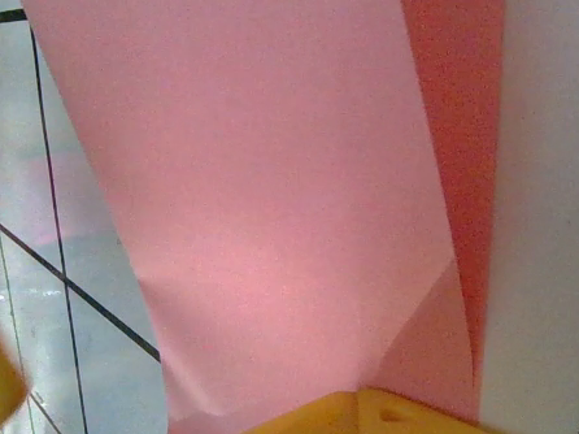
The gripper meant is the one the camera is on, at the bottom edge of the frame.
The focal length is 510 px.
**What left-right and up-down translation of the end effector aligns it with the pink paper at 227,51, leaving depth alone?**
Left 24 mm; up 60 mm

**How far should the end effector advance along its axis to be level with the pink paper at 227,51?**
29 mm

